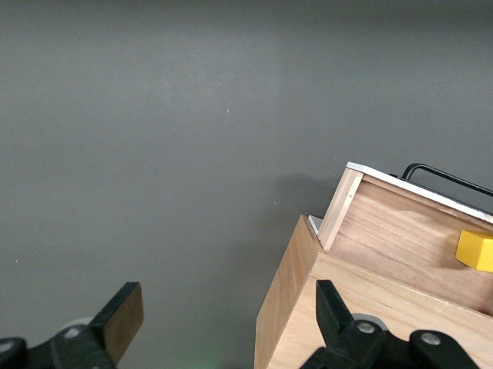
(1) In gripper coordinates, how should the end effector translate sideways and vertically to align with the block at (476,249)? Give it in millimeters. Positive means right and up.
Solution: (350, -54)
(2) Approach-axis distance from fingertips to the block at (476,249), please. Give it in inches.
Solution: 10.8
